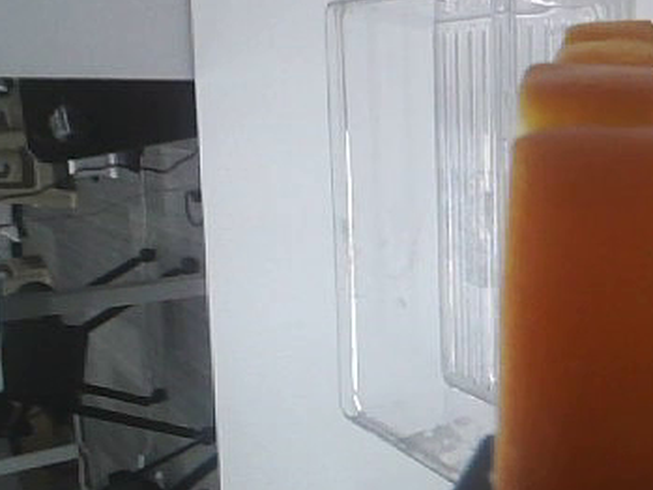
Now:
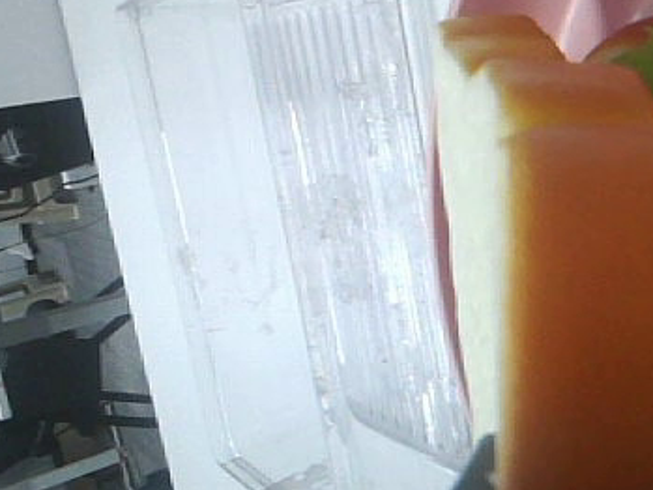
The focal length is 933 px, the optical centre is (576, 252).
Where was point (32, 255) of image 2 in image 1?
[19, 238]
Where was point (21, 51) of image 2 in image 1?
[149, 35]
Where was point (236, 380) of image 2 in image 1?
[367, 344]
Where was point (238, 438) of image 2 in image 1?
[364, 395]
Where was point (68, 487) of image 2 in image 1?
[20, 477]
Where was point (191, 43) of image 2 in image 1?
[377, 45]
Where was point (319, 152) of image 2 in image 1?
[483, 150]
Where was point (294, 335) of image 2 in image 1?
[420, 311]
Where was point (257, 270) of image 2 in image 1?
[397, 249]
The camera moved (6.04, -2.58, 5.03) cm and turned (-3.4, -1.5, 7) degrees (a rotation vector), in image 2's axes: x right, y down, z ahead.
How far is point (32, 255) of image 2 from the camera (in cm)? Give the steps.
Same point in image 1: (19, 238)
Lens distortion: too large to triangulate
Depth by eye ≈ 409.1 cm
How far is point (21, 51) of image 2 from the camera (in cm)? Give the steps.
Same point in image 1: (149, 35)
Lens distortion: too large to triangulate
Depth by eye ≈ 62.6 cm
